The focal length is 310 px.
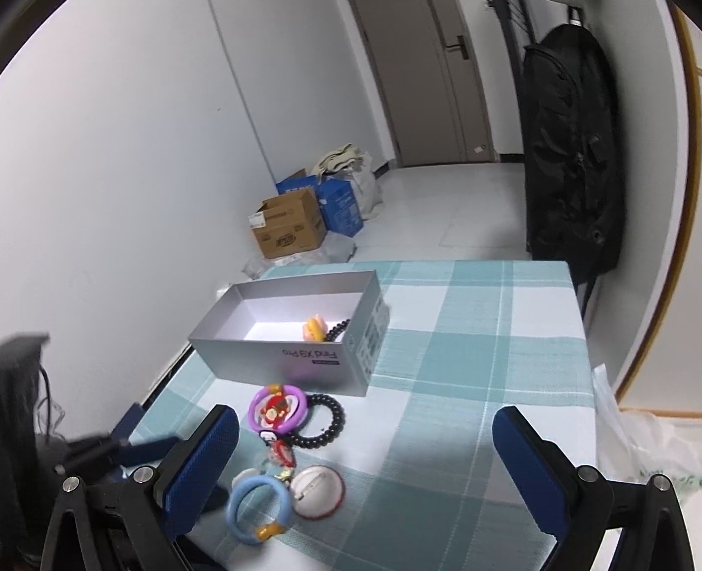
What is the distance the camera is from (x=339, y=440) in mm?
207

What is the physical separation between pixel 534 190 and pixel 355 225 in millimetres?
1178

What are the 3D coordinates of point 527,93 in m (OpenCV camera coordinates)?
(0.278, -0.325, 0.365)

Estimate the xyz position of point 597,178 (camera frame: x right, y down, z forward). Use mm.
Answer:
(337, -163, 303)

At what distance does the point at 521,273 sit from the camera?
0.302 metres

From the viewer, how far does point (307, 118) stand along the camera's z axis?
5.244 ft

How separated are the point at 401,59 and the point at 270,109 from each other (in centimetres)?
132.9

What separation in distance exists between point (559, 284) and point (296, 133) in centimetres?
159.6

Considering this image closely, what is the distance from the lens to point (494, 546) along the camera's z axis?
10.8 centimetres

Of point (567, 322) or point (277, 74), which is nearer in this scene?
point (567, 322)

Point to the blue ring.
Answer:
(258, 508)

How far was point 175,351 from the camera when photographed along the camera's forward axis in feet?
3.268

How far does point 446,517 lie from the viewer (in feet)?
0.444

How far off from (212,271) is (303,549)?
1.158 m

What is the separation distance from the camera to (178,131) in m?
0.932

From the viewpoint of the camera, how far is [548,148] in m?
0.338

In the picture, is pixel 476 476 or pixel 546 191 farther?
pixel 546 191

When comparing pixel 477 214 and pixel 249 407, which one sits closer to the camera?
pixel 249 407

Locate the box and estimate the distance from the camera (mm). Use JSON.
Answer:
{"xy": [279, 357], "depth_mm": 237}
